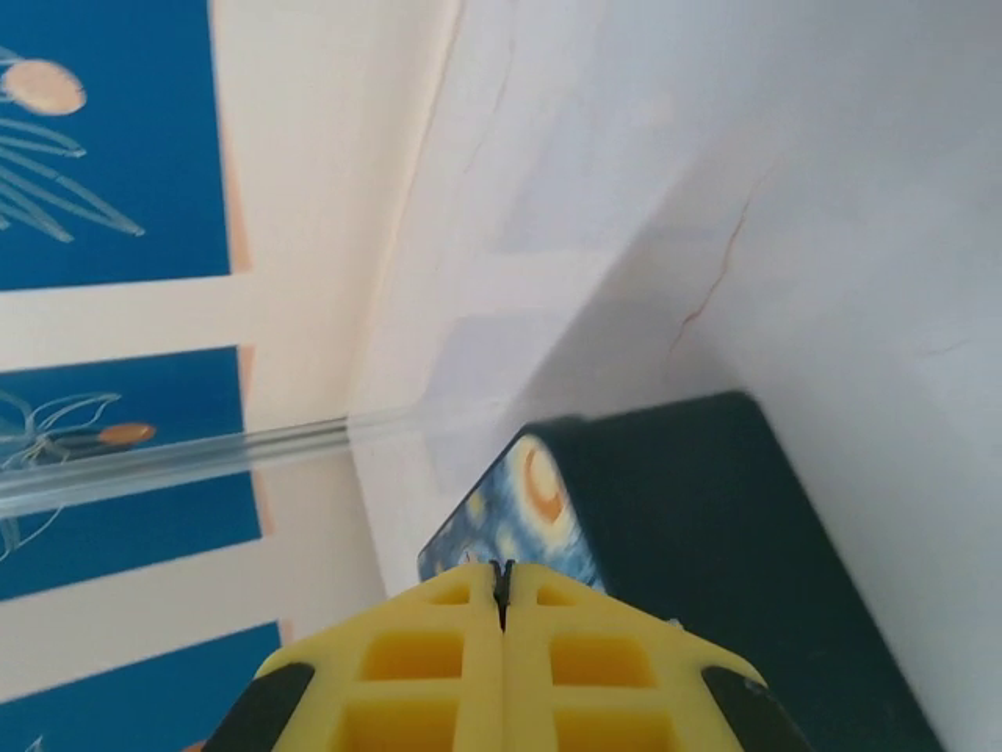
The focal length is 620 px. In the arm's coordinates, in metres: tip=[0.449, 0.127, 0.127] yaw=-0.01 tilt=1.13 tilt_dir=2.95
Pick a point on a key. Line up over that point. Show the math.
Key: at (504, 575)
Going straight down, the gripper lands at: (954, 458)
Offset right in the picture ~ 0.006 m (as if seen from straight overhead; perspective puts the point's pixel left of the landing spot)
Offset up in the picture ~ 0.009 m (as if seen from straight overhead; perspective puts the point's pixel below the landing spot)
Picture right, in the arm's axes = (cos(yaw), sin(yaw)) = (cos(-0.01), sin(-0.01)) = (1.000, -0.010)
Picture up, in the arm's axes = (-sin(yaw), cos(yaw)) = (0.010, 1.000)
Move = offset right * picture right + offset up * picture up = 0.006 * (1.000, -0.010) + 0.009 * (0.010, 1.000) = (0.006, 0.009) m
Goal = tip + move = (0.449, 0.127) + (0.006, 0.009) = (0.455, 0.136) m
Distance to move = sqrt(0.006**2 + 0.009**2) = 0.011 m
Lined up before the move (within 0.02 m)? 0.011 < 0.02, so yes
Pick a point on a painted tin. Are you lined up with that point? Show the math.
Painted tin: at (523, 502)
Going straight down, the gripper lands at: (954, 458)
Offset right in the picture ~ -0.070 m
Offset up in the picture ~ -0.028 m
Picture right, in the arm's axes = (cos(yaw), sin(yaw)) = (cos(-0.01), sin(-0.01)) = (1.000, -0.010)
Picture up, in the arm's axes = (-sin(yaw), cos(yaw)) = (0.010, 1.000)
Move = offset right * picture right + offset up * picture up = -0.070 * (1.000, -0.010) + (-0.028) * (0.010, 1.000) = (-0.070, -0.027) m
Goal = tip + move = (0.449, 0.127) + (-0.070, -0.027) = (0.379, 0.100) m
Distance to move = sqrt((-0.070)**2 + (-0.027)**2) = 0.075 m
Lined up (within 0.02 m)? 0.075 >= 0.02, so no
